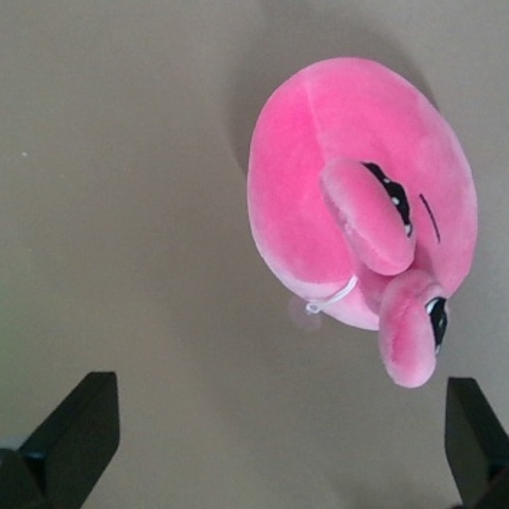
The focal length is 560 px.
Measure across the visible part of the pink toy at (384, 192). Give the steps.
Real span: about 14.4 cm
Endpoints: (301, 296), (443, 121)
Span in pixels = sqrt((443 - 301)^2 + (296 - 121)^2) = 225 px
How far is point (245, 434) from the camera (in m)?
0.556
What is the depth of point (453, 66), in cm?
41.0
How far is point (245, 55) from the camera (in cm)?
42.6
